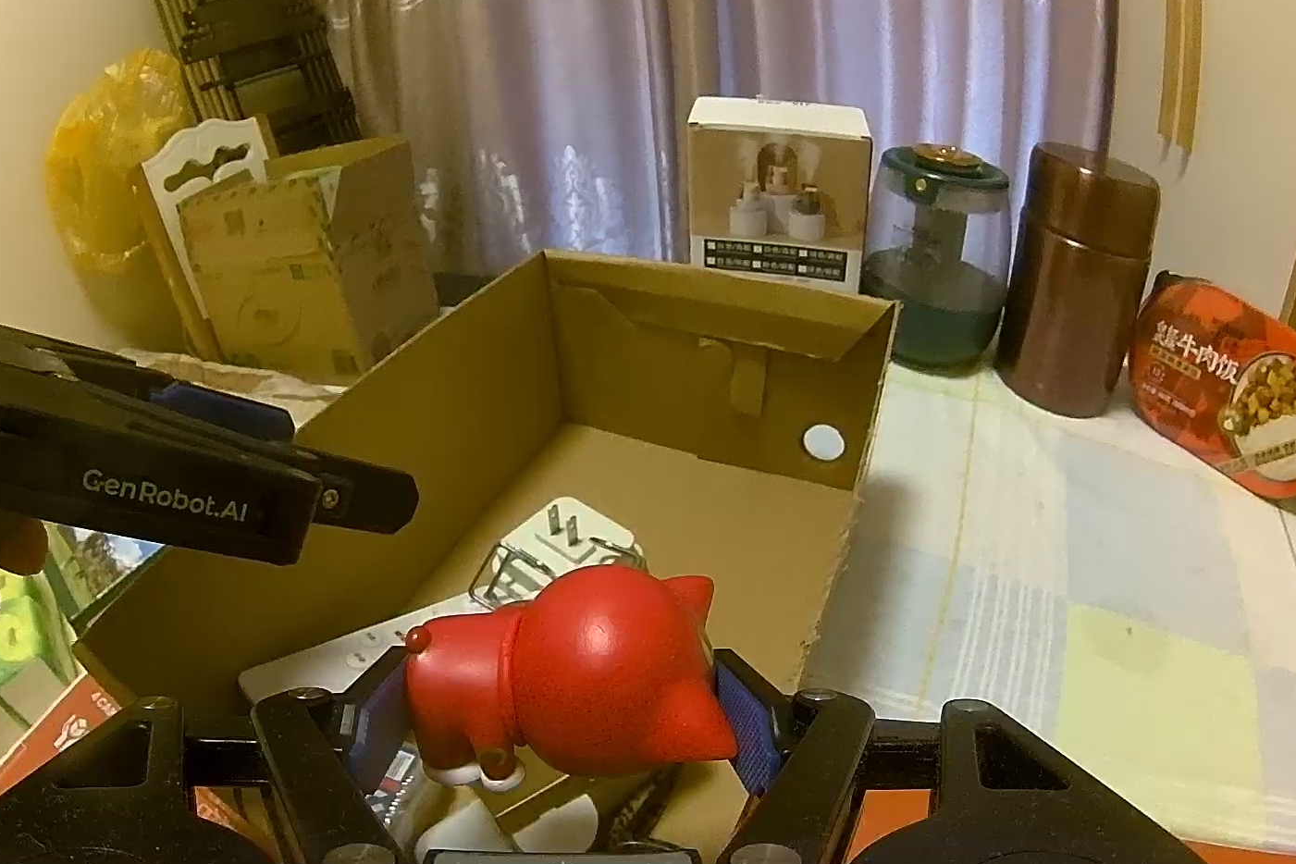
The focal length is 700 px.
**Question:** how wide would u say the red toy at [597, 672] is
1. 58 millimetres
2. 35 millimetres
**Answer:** 2. 35 millimetres

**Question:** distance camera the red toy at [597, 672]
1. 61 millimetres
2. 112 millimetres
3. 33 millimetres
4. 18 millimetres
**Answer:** 2. 112 millimetres

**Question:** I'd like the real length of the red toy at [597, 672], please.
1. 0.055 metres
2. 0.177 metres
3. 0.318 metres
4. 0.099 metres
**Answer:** 1. 0.055 metres

